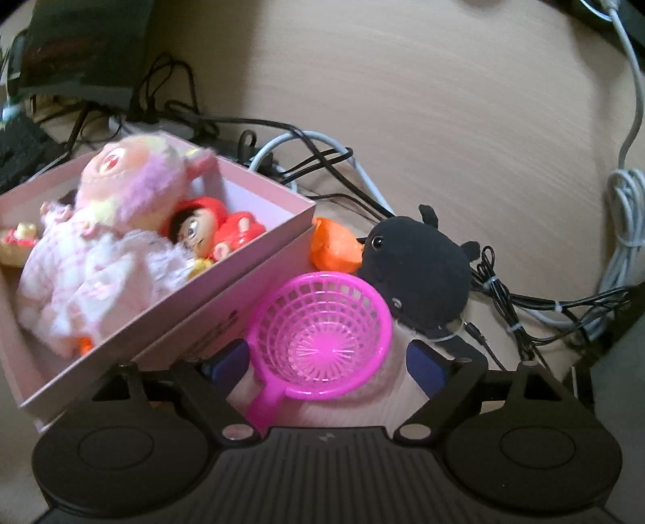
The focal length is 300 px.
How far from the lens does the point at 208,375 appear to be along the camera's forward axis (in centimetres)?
9.0

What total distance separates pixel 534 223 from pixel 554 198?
3.3 cm

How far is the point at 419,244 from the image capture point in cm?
19.8

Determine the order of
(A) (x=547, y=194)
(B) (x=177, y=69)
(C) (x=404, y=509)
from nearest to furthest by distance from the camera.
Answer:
(C) (x=404, y=509), (A) (x=547, y=194), (B) (x=177, y=69)

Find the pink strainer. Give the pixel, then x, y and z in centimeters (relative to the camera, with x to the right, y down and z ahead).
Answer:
(323, 323), at (-0.2, 2.4, 14.6)

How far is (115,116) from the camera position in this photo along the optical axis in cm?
36.3

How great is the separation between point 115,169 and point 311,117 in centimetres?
21.6

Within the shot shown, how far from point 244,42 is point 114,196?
10.60 inches

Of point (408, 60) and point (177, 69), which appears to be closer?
point (408, 60)

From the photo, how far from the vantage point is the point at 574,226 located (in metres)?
0.213

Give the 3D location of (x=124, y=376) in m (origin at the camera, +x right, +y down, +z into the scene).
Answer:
(-0.060, 0.030, 0.070)

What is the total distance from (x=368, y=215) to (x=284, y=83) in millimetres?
180

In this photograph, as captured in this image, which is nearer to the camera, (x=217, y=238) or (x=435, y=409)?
(x=435, y=409)

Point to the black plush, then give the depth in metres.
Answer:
(419, 270), 0.193 metres

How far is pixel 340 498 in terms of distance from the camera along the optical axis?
3.7 cm

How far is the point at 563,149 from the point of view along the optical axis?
0.189 meters

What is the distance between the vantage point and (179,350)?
12.6 cm

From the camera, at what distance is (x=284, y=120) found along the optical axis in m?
0.310

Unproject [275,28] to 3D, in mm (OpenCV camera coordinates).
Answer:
(-58, -276, 249)
